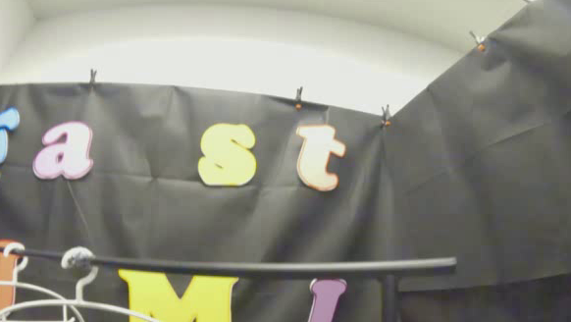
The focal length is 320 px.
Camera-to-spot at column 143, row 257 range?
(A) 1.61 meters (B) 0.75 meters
B
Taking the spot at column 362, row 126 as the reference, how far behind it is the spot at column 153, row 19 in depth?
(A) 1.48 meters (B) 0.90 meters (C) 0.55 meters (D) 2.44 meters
C
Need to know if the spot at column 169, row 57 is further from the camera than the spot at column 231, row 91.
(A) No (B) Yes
B
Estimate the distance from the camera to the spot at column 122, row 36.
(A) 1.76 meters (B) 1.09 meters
A
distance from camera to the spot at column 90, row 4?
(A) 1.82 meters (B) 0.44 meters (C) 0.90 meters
A
